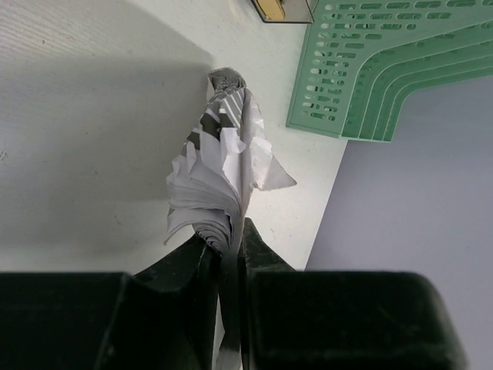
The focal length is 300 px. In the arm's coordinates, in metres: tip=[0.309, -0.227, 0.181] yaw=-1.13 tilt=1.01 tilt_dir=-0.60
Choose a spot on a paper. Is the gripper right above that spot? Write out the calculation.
Paper: at (226, 159)
Spot straight below the gripper: (70, 158)
Gap right in the picture ≈ -0.009 m, after correcting for the viewing angle (in raw pixels, the point is right of the landing spot)
Gap up in the picture ≈ 0.037 m
Picture right, in the arm's axes = (cos(yaw), sin(yaw)) = (cos(-1.13), sin(-1.13)) = (0.427, -0.904)
Picture up, in the arm's axes = (-sin(yaw), cos(yaw)) = (0.904, 0.427)
Move = gap right · picture right + gap up · picture up = -0.009 · (0.427, -0.904) + 0.037 · (0.904, 0.427) = (0.030, 0.024) m
New position = tip + move = (0.309, -0.227) + (0.030, 0.024) = (0.339, -0.203) m
Length of the move = √(0.030² + 0.024²) = 0.038 m
Lined up (within 0.02 m)? 0.038 ≥ 0.02, so no
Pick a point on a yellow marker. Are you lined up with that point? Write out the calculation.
Yellow marker: at (278, 11)
Spot straight below the gripper: (70, 158)
Gap right in the picture ≈ 0.214 m
Gap up in the picture ≈ 0.110 m
Picture right, in the arm's axes = (cos(yaw), sin(yaw)) = (cos(-1.13), sin(-1.13)) = (0.427, -0.904)
Picture up, in the arm's axes = (-sin(yaw), cos(yaw)) = (0.904, 0.427)
Move = gap right · picture right + gap up · picture up = 0.214 · (0.427, -0.904) + 0.110 · (0.904, 0.427) = (0.191, -0.146) m
New position = tip + move = (0.309, -0.227) + (0.191, -0.146) = (0.500, -0.373) m
Length of the move = √(0.191² + (-0.146)²) = 0.240 m
Lined up (within 0.02 m)? 0.240 ≥ 0.02, so no
